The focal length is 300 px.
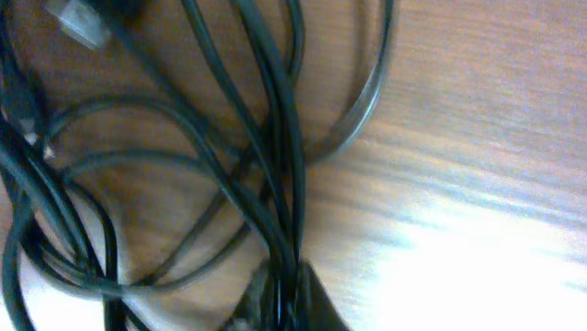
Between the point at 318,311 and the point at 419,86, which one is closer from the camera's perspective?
the point at 318,311

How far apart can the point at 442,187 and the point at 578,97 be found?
0.047 meters

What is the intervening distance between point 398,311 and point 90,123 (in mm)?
125

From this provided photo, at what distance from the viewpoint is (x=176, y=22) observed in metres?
0.095

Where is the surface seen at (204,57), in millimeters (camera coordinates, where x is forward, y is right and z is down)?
(94, -28, -34)

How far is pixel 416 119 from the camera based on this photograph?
0.095 metres

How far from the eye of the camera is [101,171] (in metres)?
0.104

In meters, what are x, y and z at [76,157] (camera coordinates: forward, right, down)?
(0.106, -0.078, -0.003)

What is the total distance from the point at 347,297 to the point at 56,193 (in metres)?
0.105

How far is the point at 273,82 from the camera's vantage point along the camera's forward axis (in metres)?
0.092

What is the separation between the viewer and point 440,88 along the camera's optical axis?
3.66 inches

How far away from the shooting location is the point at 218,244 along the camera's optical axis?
0.341 ft

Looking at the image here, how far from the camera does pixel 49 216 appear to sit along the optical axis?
0.099 m

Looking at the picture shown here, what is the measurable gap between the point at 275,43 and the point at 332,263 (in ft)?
0.243

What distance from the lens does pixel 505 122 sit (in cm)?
9.3

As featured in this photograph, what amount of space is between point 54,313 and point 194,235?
0.069 metres

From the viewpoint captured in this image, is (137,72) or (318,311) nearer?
(318,311)

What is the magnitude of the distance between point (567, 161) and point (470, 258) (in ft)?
0.136

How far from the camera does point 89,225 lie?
0.109 meters

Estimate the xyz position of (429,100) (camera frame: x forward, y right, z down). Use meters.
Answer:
(0.094, 0.042, -0.020)
